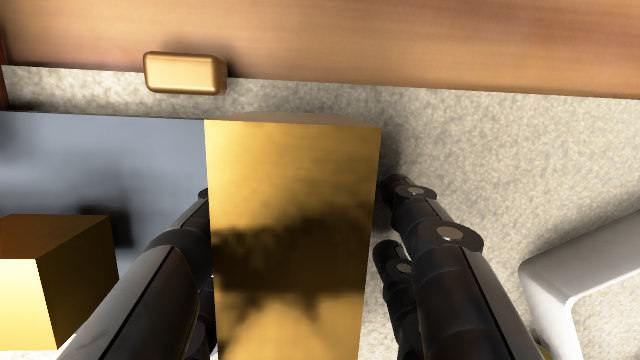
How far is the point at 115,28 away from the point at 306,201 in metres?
0.134

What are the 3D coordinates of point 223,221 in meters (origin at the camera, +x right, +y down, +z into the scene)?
(-0.027, 0.011, 0.078)

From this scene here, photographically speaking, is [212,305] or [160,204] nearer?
[212,305]

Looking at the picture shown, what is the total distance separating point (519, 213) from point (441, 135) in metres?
0.070

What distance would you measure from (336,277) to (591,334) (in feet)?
0.743

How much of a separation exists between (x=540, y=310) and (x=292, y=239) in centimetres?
18.0

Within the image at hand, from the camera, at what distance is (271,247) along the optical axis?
3.19 inches

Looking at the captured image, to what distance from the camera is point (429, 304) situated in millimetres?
61

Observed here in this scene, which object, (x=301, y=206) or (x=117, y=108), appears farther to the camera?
(x=117, y=108)

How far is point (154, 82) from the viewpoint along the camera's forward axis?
125mm

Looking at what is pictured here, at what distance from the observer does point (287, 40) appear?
140 millimetres

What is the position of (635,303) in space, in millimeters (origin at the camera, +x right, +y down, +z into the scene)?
(212, 83, 190)

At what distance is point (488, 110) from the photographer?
15.0 centimetres

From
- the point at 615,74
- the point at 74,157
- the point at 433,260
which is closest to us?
the point at 433,260

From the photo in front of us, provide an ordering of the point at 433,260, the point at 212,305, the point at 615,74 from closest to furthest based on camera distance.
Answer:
the point at 433,260 → the point at 212,305 → the point at 615,74

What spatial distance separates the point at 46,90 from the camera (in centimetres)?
13.5

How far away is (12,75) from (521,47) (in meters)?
0.250

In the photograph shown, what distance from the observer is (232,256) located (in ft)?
0.266

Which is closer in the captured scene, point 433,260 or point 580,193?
point 433,260

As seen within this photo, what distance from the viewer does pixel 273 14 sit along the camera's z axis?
0.450ft

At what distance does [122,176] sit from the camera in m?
0.136

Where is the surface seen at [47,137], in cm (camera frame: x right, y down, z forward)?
(-12.4, -1.9, 12.9)

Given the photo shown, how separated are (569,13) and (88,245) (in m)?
0.248
